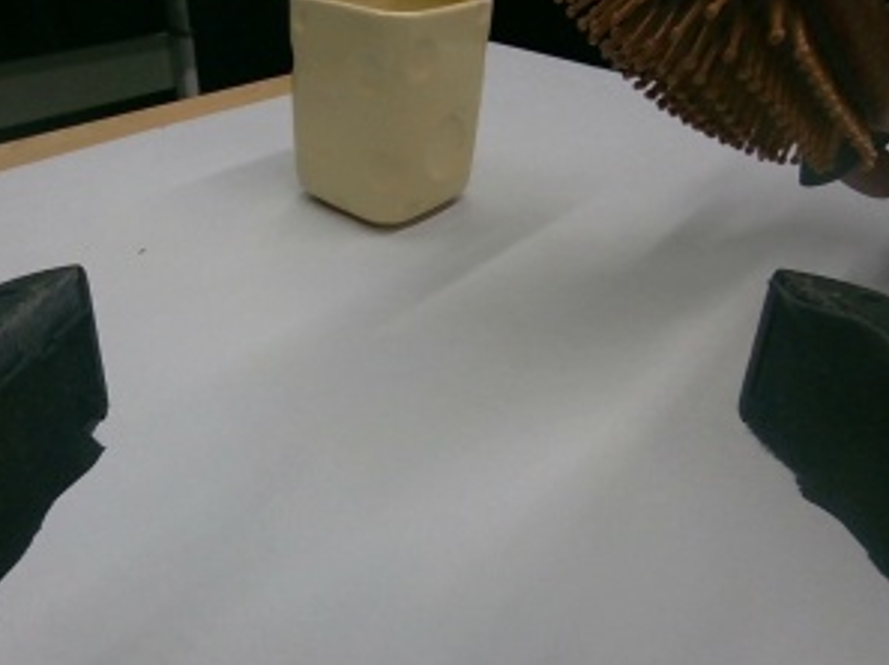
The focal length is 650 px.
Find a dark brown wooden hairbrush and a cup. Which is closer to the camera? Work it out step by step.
Dark brown wooden hairbrush: pixel (779, 106), depth ≈ 20.5 cm
Cup: pixel (387, 34), depth ≈ 28.7 cm
Depths: 20.5 < 28.7
Closer: dark brown wooden hairbrush
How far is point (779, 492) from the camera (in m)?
0.210
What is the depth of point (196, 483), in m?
0.205
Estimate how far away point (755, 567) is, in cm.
18.7
